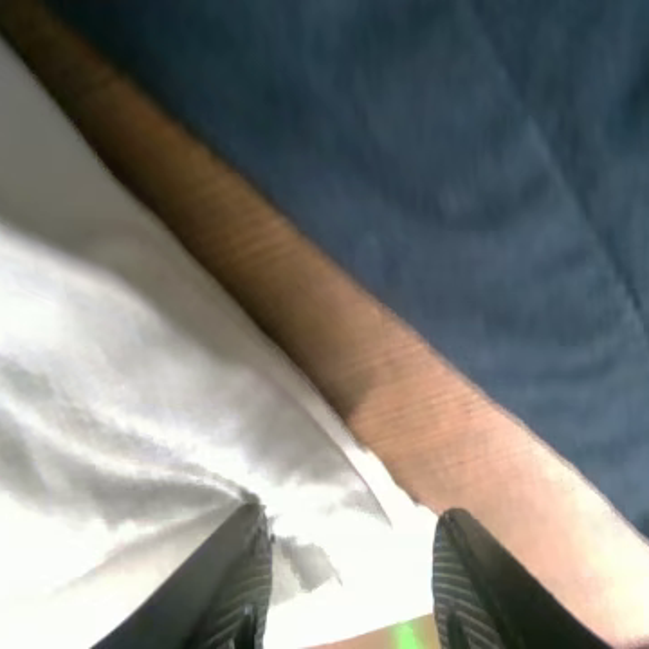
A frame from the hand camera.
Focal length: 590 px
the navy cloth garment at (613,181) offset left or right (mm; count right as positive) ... +29
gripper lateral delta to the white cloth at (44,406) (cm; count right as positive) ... -4.3
